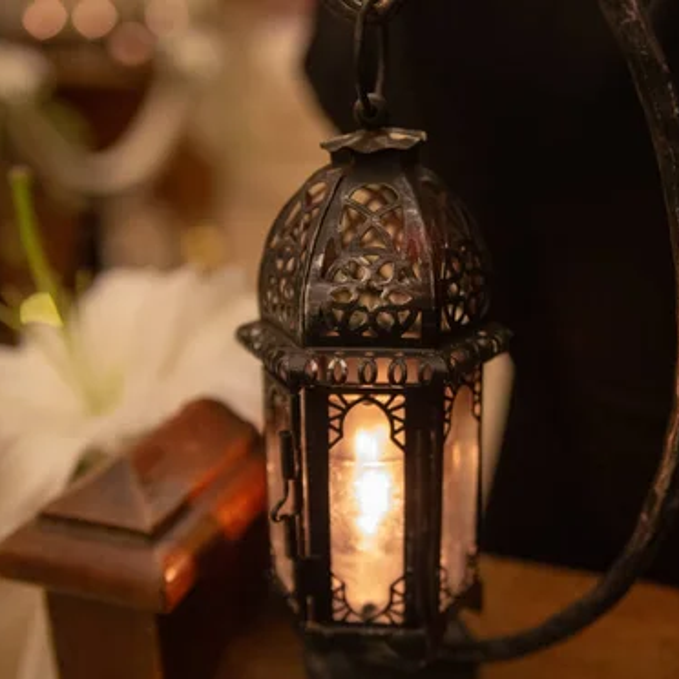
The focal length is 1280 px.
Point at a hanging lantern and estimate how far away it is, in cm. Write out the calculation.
Pixel: (376, 395)
Edge pixels: (373, 132), (376, 650)
Apparent size = √((376 - 373)² + (650 - 132)²) = 518 px
Actual size ≈ 19.6 cm
Distance from the camera = focal length × actual size / apparent size = 1280 × 19.6 / 518 = 48.4 cm
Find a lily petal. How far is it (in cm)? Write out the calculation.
Pixel: (185, 353)
Edge pixels: (110, 449), (243, 276)
Apparent size = √((243 - 110)² + (449 - 276)²) = 218 px
Actual size ≈ 10.8 cm
Distance from the camera = focal length × actual size / apparent size = 1280 × 10.8 / 218 = 63.4 cm
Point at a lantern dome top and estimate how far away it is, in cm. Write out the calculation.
Pixel: (375, 252)
Edge pixels: (260, 272), (479, 236)
Apparent size = √((479 - 260)² + (272 - 236)²) = 222 px
Actual size ≈ 8.2 cm
Distance from the camera = focal length × actual size / apparent size = 1280 × 8.2 / 222 = 47.3 cm
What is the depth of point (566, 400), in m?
0.617
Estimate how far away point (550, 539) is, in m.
0.655
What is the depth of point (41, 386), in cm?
62.8
